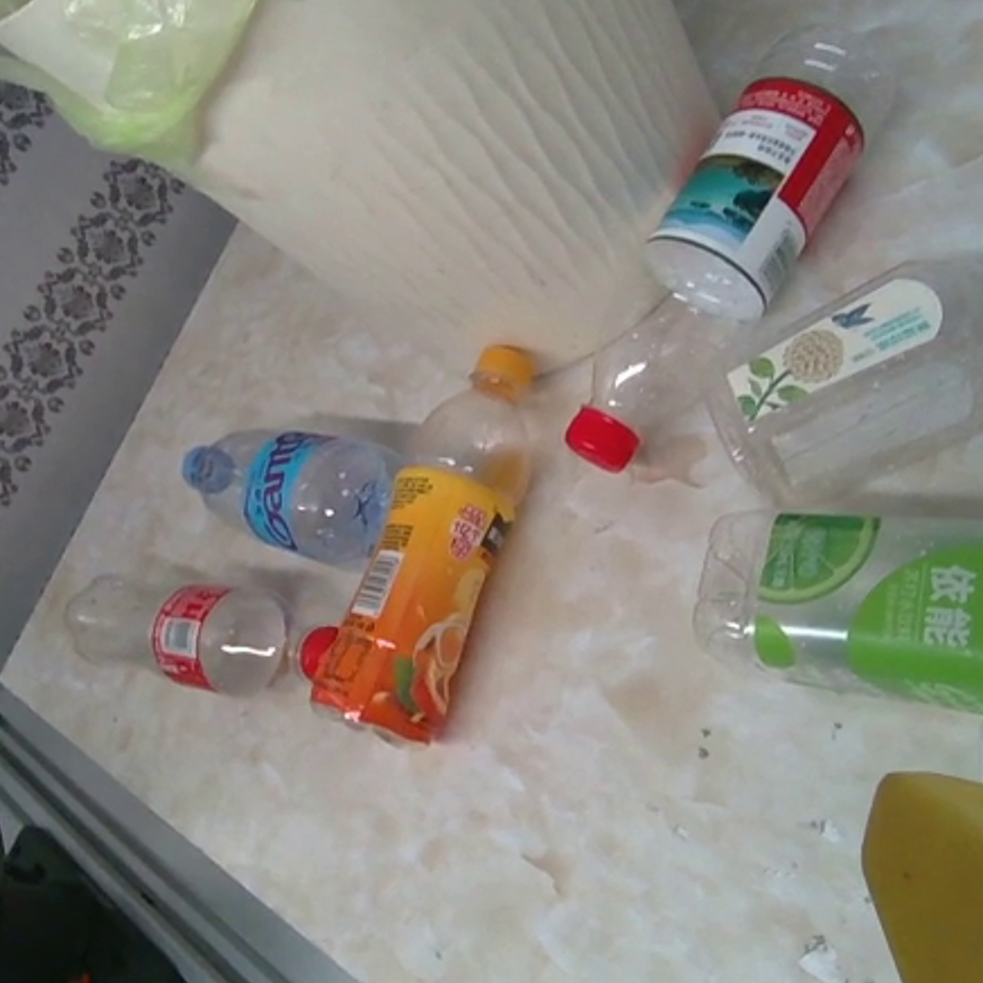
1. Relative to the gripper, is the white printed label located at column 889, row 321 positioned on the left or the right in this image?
right
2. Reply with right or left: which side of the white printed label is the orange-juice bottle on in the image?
left
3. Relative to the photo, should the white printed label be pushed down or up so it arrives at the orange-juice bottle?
down
